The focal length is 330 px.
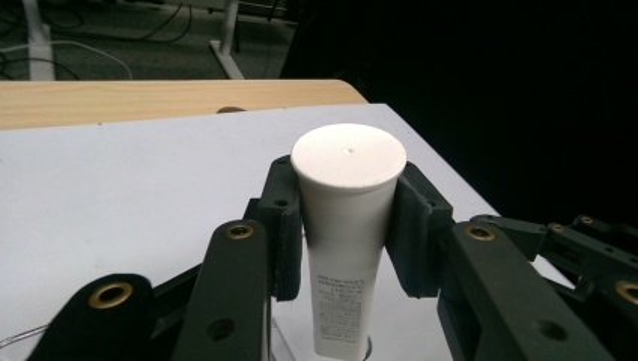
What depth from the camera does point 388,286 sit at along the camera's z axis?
0.287 m

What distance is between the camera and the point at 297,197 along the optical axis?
86 millimetres

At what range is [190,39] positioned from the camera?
1.701 m

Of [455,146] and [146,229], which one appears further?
[455,146]

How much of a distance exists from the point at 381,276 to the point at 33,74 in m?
1.443

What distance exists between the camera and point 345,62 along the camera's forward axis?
1.309 metres

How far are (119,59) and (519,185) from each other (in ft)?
5.165

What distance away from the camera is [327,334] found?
0.136 m

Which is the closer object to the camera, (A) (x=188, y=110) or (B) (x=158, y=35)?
(A) (x=188, y=110)

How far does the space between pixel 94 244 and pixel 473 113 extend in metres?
0.905

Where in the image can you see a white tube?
(348, 226)

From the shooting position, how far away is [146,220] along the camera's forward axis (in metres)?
0.249

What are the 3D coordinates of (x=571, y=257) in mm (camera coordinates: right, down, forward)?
(139, 43, 179)

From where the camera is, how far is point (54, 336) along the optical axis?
49mm

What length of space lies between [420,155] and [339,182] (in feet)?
1.317

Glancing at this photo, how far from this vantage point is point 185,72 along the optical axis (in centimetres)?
149.0

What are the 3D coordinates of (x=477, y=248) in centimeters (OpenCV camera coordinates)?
(3.3, 1.4, 6.8)
